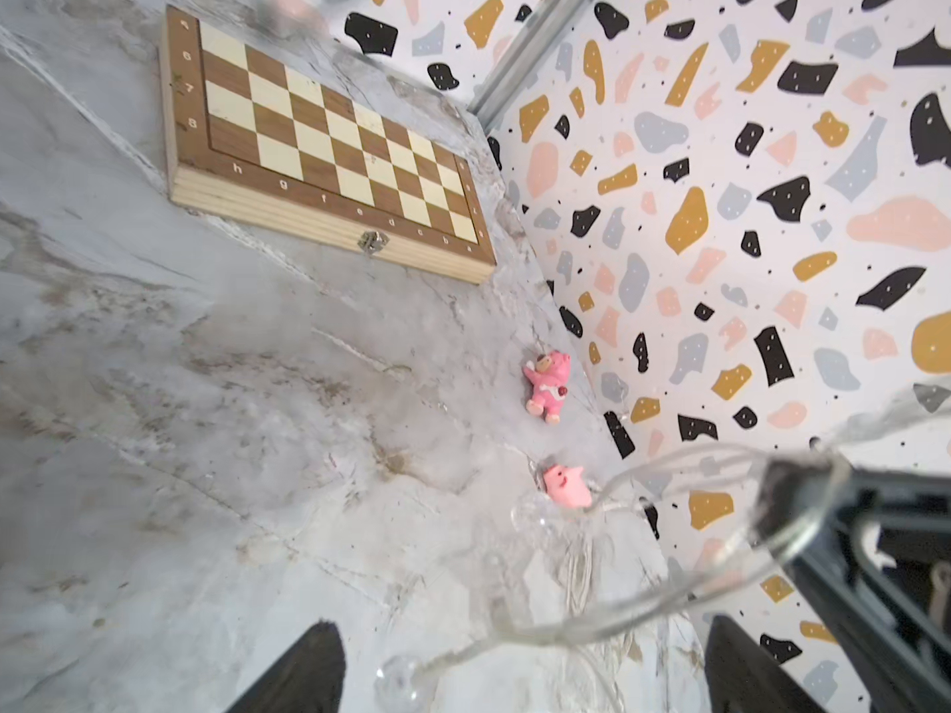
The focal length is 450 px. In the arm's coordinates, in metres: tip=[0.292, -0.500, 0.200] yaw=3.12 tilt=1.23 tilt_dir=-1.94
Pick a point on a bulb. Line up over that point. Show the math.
Bulb: at (403, 684)
Spot straight below the gripper: (248, 689)
Gap right in the picture ≈ 0.078 m
Gap up in the picture ≈ 0.006 m
Picture right, in the arm's axes = (cos(yaw), sin(yaw)) = (cos(3.12), sin(3.12)) = (-1.000, 0.022)
Picture up, in the arm's axes = (-sin(yaw), cos(yaw)) = (-0.022, -1.000)
Move = gap right × picture right + gap up × picture up = 0.078 × (-1.000, 0.022) + 0.006 × (-0.022, -1.000) = (-0.078, -0.004) m
Target = tip + move = (0.292, -0.500) + (-0.078, -0.004) = (0.214, -0.504) m
Distance to move = √((-0.078)² + (-0.004)²) = 0.078 m
Lined up before the move (within 0.02 m)? 0.078 ≥ 0.02, so no
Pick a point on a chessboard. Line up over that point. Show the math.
Chessboard: at (288, 159)
Spot straight below the gripper: (248, 689)
Gap right in the picture ≈ -0.078 m (measured parallel to the ground, though from here the point appears right of the landing spot)
Gap up in the picture ≈ 0.271 m
Picture right, in the arm's axes = (cos(yaw), sin(yaw)) = (cos(3.12), sin(3.12)) = (-1.000, 0.022)
Picture up, in the arm's axes = (-sin(yaw), cos(yaw)) = (-0.022, -1.000)
Move = gap right × picture right + gap up × picture up = -0.078 × (-1.000, 0.022) + 0.271 × (-0.022, -1.000) = (0.072, -0.273) m
Target = tip + move = (0.292, -0.500) + (0.072, -0.273) = (0.364, -0.773) m
Distance to move = √(0.072² + (-0.273)²) = 0.282 m
Lined up before the move (within 0.02 m)? 0.282 ≥ 0.02, so no
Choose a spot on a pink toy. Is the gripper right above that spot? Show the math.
Pink toy: at (549, 371)
Spot straight below the gripper: (248, 689)
Gap right in the picture ≈ 0.170 m
Gap up in the picture ≈ 0.240 m
Picture right, in the arm's axes = (cos(yaw), sin(yaw)) = (cos(3.12), sin(3.12)) = (-1.000, 0.022)
Picture up, in the arm's axes = (-sin(yaw), cos(yaw)) = (-0.022, -1.000)
Move = gap right × picture right + gap up × picture up = 0.170 × (-1.000, 0.022) + 0.240 × (-0.022, -1.000) = (-0.175, -0.236) m
Target = tip + move = (0.292, -0.500) + (-0.175, -0.236) = (0.117, -0.736) m
Distance to move = √((-0.175)² + (-0.236)²) = 0.294 m
Lined up (within 0.02 m)? 0.294 ≥ 0.02, so no
